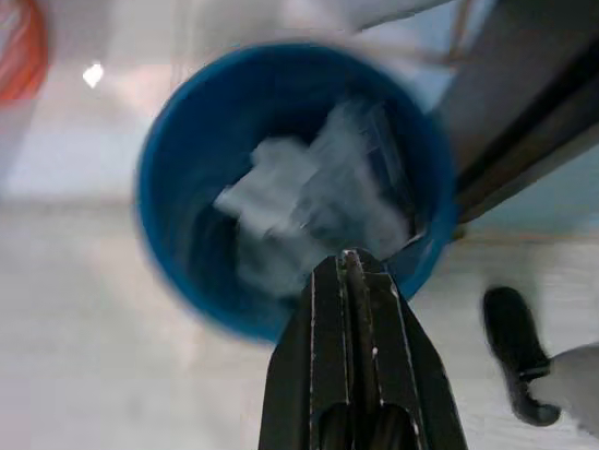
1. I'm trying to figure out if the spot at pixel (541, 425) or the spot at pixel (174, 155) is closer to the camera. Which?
spot at pixel (174, 155)
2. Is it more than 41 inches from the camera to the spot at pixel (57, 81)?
no
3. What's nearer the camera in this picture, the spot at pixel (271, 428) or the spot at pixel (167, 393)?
spot at pixel (271, 428)
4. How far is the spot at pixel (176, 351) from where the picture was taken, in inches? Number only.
25.5
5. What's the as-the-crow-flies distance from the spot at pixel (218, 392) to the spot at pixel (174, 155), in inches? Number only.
14.6
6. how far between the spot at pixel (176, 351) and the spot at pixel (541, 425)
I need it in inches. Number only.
20.4
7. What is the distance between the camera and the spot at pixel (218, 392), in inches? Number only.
25.0
